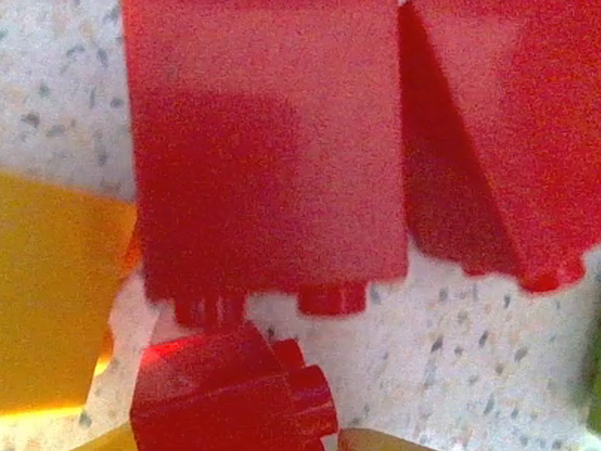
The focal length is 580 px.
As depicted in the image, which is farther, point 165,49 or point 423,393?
point 423,393

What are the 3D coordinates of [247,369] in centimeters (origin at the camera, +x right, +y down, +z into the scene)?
(-0.6, 1.6, 6.5)

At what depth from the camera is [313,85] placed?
2.61 inches

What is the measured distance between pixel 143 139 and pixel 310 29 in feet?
0.07

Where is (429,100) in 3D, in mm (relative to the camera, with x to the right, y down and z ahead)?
(16, -16, 75)

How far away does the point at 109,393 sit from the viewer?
0.09 m

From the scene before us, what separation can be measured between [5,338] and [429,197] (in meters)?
0.06

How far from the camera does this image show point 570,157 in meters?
0.07

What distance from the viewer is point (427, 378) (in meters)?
0.11

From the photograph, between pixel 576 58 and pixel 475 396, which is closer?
pixel 576 58

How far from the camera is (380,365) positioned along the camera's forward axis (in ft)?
0.34

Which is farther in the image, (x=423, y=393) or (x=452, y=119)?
(x=423, y=393)

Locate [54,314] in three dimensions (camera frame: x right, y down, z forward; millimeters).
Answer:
(-32, 12, 73)

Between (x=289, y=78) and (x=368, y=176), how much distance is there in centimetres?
1.4

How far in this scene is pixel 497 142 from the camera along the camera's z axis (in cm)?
7.2

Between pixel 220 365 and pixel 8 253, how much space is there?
0.03 m

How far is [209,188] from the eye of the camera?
64 mm

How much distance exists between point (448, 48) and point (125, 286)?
0.197ft

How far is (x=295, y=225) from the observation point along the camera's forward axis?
0.07m

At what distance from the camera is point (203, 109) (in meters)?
0.06
